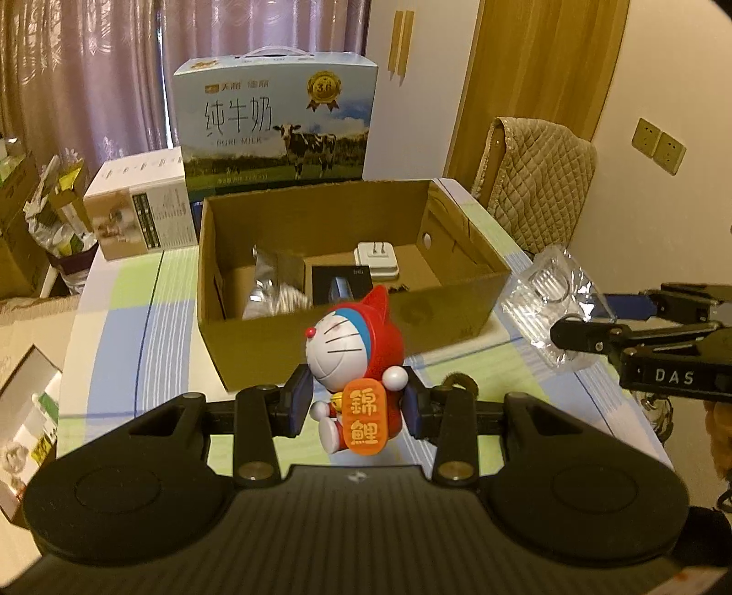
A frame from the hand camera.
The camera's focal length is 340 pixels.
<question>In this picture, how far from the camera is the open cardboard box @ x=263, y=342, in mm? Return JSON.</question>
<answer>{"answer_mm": 309}</answer>
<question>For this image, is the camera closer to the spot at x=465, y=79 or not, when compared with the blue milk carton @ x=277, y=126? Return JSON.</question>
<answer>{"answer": false}</answer>
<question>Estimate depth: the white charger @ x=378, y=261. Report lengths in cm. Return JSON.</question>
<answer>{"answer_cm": 50.2}</answer>
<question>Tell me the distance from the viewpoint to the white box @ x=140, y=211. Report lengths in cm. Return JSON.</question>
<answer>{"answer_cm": 44.1}</answer>
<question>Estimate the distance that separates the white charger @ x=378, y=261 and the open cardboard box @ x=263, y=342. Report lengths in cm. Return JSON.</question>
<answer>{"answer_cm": 24.5}</answer>
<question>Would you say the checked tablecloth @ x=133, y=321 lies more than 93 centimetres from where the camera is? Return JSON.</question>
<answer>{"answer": false}</answer>
